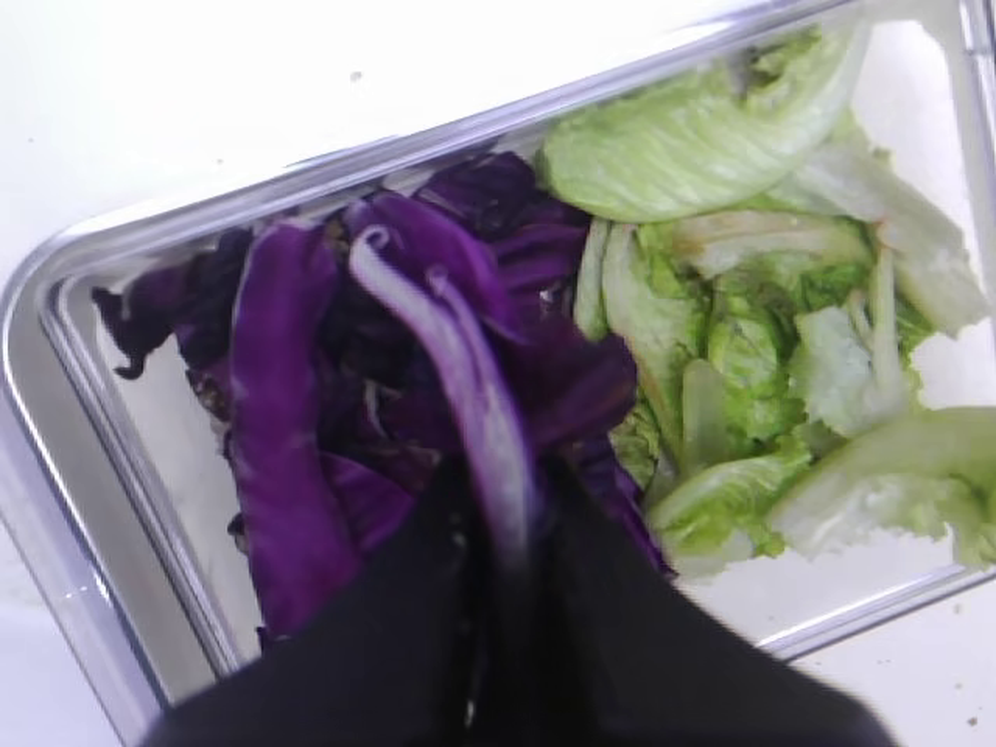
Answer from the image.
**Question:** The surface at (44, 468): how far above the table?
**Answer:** 0.0 cm

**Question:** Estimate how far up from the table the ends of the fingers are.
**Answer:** 8.2 cm

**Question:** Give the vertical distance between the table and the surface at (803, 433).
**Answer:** 2.3 cm

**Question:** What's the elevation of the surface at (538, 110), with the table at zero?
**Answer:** 3.2 cm

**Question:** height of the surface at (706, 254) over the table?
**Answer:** 2.6 cm

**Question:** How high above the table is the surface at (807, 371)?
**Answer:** 2.8 cm

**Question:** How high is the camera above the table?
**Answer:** 19.4 cm

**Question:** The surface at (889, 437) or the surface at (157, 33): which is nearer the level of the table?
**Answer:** the surface at (157, 33)

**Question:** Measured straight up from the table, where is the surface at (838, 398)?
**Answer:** 3.0 cm

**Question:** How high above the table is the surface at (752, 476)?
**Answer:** 2.9 cm

